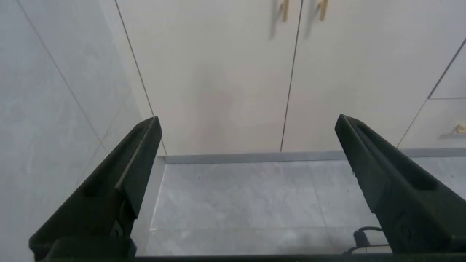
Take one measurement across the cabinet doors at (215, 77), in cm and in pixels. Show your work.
Actual size ~ 38.2 cm
Endpoints: (143, 77), (290, 77)
Apparent size = 290 - 143 = 147 px
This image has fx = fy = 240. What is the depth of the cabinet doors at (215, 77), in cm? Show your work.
Depth = focal length * actual size / apparent size = 240 * 38.2 / 147 = 62.4 cm
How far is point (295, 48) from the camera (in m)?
0.568
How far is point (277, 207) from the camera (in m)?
0.793
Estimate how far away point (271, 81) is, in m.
0.628
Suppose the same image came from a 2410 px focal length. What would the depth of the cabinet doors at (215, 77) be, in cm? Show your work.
Depth = focal length * actual size / apparent size = 2410 * 38.2 / 147 = 626.3 cm
